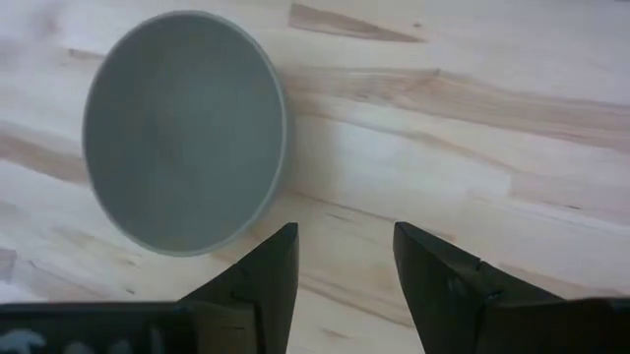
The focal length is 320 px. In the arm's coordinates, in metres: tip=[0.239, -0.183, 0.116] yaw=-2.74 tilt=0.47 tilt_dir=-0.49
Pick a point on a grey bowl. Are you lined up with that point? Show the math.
Grey bowl: at (182, 128)
Where the gripper would land: (383, 203)
Gap right in the picture ≈ -0.146 m
Gap up in the picture ≈ 0.057 m
Picture right, in the arm's axes = (cos(yaw), sin(yaw)) = (cos(-2.74), sin(-2.74)) = (-0.920, -0.391)
Picture up, in the arm's axes = (-sin(yaw), cos(yaw)) = (0.391, -0.920)
Move = gap right × picture right + gap up × picture up = -0.146 × (-0.920, -0.391) + 0.057 × (0.391, -0.920) = (0.157, 0.005) m
Target = tip + move = (0.239, -0.183) + (0.157, 0.005) = (0.396, -0.178) m
Length of the move = √(0.157² + 0.005²) = 0.157 m
Lined up (within 0.02 m)? 0.157 ≥ 0.02, so no
